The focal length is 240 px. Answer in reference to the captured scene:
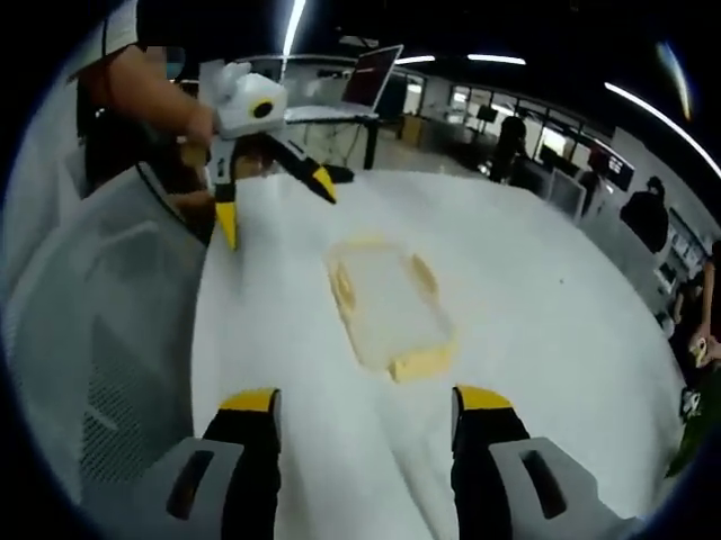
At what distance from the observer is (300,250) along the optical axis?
315 mm

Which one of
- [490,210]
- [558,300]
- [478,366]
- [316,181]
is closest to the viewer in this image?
[478,366]

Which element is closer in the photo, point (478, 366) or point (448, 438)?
point (448, 438)

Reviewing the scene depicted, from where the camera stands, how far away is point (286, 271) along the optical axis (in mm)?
281

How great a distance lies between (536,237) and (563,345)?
35.0cm

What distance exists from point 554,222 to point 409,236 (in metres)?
0.68

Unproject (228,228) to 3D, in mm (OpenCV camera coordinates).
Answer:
(-135, -48, 206)

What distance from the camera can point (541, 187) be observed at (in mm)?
2959

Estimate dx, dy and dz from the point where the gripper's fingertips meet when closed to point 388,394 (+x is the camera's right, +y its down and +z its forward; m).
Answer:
(0.009, 0.046, 0.060)

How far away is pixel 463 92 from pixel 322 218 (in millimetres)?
5674

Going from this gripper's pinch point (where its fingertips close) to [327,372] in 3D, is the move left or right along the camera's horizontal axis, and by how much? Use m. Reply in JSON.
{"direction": "left", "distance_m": 0.043}

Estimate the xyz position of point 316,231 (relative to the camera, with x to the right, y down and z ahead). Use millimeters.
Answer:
(-73, -70, 353)

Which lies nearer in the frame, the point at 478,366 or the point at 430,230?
the point at 478,366

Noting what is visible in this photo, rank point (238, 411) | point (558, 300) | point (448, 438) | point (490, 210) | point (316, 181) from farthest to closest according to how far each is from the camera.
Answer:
point (490, 210) → point (558, 300) → point (316, 181) → point (448, 438) → point (238, 411)

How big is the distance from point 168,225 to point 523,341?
0.48 metres

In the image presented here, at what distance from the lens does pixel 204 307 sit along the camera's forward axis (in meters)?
0.22

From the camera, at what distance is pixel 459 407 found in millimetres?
85

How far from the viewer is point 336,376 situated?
19.4cm

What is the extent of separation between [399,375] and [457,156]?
205.48 inches

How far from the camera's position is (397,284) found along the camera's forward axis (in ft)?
0.95

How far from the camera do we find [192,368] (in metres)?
0.17

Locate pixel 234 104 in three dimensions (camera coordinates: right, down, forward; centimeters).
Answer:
(-13.0, -17.4, 16.6)

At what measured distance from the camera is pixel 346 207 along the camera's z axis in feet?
1.39

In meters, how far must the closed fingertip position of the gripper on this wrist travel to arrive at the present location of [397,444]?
0.08

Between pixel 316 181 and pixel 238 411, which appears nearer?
pixel 238 411

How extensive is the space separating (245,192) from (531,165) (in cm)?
454.7

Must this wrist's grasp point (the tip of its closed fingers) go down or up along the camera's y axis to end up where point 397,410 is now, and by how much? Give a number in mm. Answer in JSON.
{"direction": "down", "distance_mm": 56}
